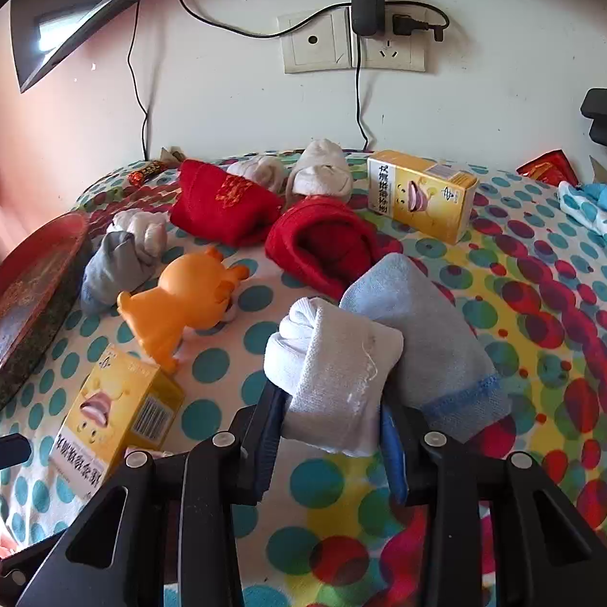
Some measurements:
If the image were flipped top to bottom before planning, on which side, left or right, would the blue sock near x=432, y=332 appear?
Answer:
right
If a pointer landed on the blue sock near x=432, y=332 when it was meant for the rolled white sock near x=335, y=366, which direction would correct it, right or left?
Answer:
left
